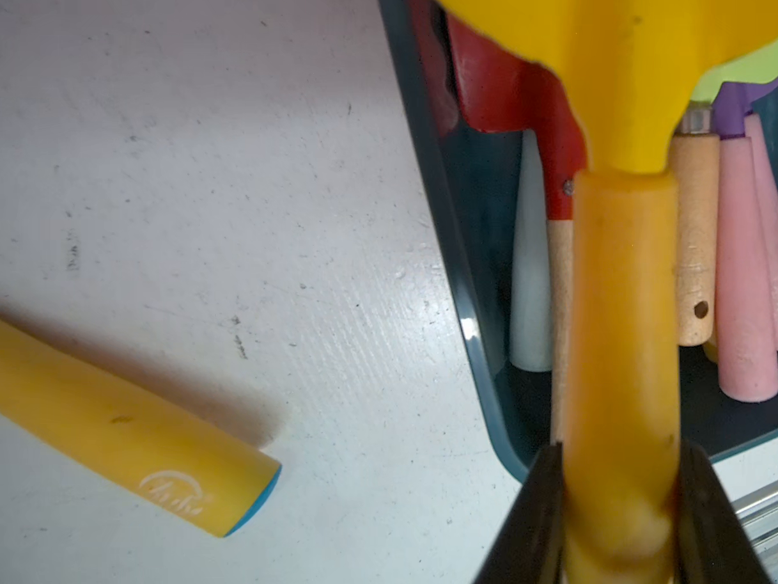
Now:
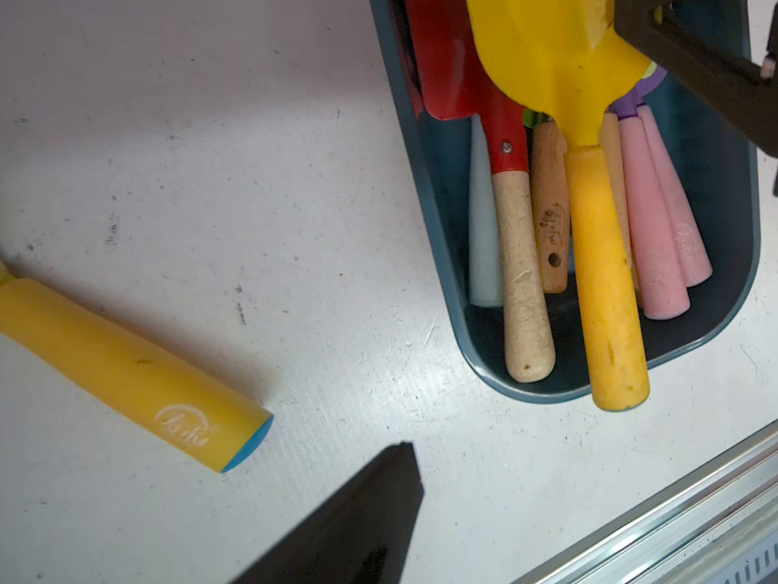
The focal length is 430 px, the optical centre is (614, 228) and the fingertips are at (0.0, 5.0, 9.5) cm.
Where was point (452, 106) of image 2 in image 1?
[499, 116]
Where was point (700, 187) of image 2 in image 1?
out of view
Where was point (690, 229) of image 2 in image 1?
out of view
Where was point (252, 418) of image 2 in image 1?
[256, 474]
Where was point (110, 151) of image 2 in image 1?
[55, 155]
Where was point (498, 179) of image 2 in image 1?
[557, 228]
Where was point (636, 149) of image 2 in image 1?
[737, 184]
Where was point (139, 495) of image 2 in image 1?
[145, 522]
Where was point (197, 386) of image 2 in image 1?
[189, 442]
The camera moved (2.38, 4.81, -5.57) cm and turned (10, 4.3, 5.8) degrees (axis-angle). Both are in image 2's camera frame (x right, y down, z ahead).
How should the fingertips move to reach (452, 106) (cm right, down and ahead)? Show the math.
Same point in image 1: (499, 116)
Lens distortion: small
With the camera's turn undone = (499, 116) rotated by (-10, -4.3, -5.8) degrees = (460, 205)
Shift in y = 205 - 106 = 99 px
Pixels from centre = 205 - 228 = -23 px
Depth = (focal length · move down - pixels from centre · move ahead) / shift = (430 · 4.81 - (-23) · (-5.57)) / 99 = (2068.3 - 128.11) / 99 = 1940.19 / 99 = 19.6 cm
Right of the camera ≈ -7.4 cm
Down from the camera ≈ -5.2 cm
Offset = (right, down, depth) - fingertips = (-7.4, -5.2, 19.6) - (0.0, 5.0, 9.5) = (-7.4, -10.2, 10.1) cm
Between the fingers? no
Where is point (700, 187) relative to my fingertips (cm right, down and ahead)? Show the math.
Same point in image 1: out of view, so can't triangulate
Depth ≈ 26.2 cm
Right of the camera = (x - centre x) · depth / focal length = (700 - 614) · 26.2 / 430 = 5.2 cm
Down from the camera = (y - centre y) · depth / focal length = (187 - 228) · 26.2 / 430 = -2.5 cm
Offset = (right, down, depth) - fingertips = (5.2, -2.5, 26.2) - (0.0, 5.0, 9.5) = (5.2, -7.5, 16.7) cm
Between the fingers? no
